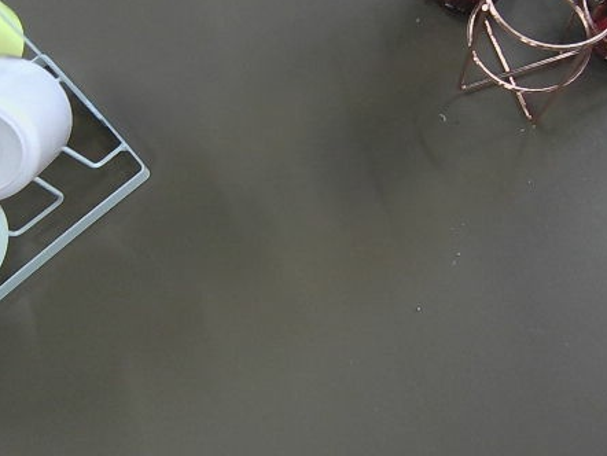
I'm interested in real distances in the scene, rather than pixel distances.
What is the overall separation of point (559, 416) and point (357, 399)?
5.38 inches

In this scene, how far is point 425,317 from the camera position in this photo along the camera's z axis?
44.9 centimetres

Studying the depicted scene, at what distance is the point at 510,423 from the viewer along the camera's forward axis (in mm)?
428

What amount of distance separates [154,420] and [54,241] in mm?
151

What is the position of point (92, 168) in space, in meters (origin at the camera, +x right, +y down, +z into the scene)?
(-0.159, -0.046, 0.495)

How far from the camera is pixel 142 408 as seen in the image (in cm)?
45.0

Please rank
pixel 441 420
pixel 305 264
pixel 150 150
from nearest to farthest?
pixel 441 420 → pixel 305 264 → pixel 150 150

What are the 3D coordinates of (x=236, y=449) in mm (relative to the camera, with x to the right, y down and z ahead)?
(-44, 148, 438)

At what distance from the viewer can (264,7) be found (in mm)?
519

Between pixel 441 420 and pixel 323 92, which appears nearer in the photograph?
pixel 441 420

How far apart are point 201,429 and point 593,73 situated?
0.394 meters

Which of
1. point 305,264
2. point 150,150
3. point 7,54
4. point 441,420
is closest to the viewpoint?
point 7,54

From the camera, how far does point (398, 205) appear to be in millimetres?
470

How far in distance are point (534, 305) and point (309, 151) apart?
199mm

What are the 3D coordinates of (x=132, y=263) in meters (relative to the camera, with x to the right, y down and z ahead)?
(-0.123, 0.025, 0.476)

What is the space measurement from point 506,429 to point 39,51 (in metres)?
0.450

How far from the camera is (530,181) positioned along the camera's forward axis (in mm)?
466

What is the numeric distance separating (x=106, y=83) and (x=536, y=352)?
38.3 centimetres

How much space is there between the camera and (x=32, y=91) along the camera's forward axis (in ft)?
1.175

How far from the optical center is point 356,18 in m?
0.510

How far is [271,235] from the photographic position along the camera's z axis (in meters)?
0.472

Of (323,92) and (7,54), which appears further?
(323,92)

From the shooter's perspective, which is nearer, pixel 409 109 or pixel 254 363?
pixel 254 363
